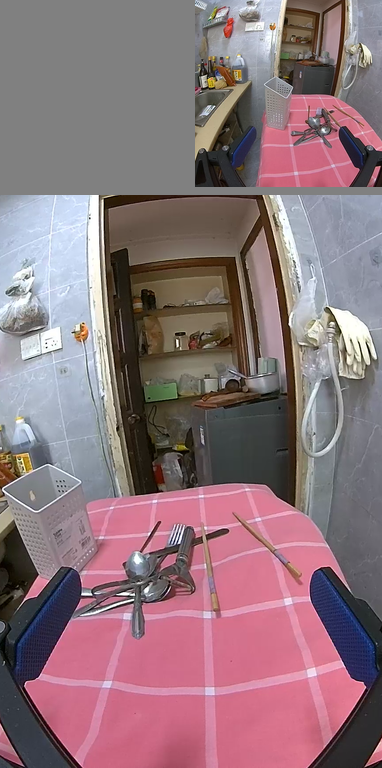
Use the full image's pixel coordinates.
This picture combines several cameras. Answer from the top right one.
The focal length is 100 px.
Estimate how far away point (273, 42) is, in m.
0.74
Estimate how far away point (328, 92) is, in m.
1.51
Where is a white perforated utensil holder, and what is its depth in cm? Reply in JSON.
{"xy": [278, 103], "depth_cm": 30.6}
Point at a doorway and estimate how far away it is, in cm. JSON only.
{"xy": [311, 50], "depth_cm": 204.4}
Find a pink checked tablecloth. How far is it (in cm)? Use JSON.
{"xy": [307, 163], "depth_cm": 22.7}
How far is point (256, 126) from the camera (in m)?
1.05
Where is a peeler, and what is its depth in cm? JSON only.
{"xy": [325, 116], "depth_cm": 43.8}
